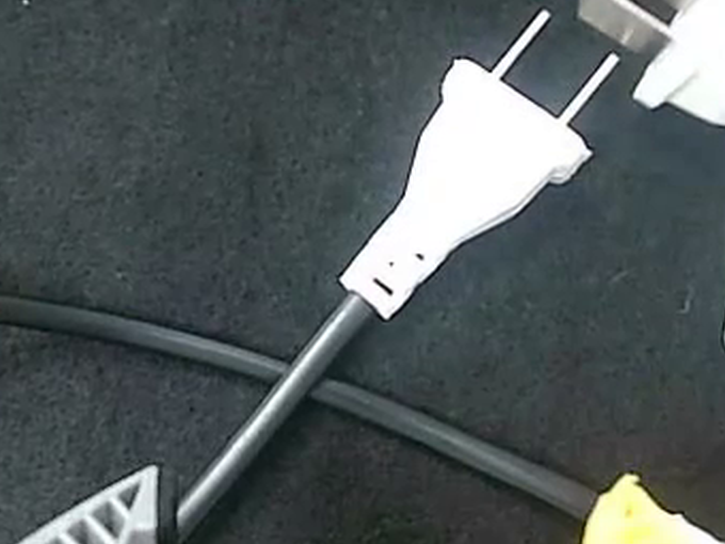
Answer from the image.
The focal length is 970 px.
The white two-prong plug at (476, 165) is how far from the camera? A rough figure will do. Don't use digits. Six inches.
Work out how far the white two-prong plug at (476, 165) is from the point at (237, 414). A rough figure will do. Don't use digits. Two inches.
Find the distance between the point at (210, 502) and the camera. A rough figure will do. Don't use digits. Six inches.
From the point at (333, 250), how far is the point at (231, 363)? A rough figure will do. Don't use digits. One inch.
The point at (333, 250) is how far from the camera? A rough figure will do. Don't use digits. Six inches.
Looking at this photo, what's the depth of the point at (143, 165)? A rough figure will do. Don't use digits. Six inches.
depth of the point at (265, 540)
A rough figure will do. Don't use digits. Six inches.
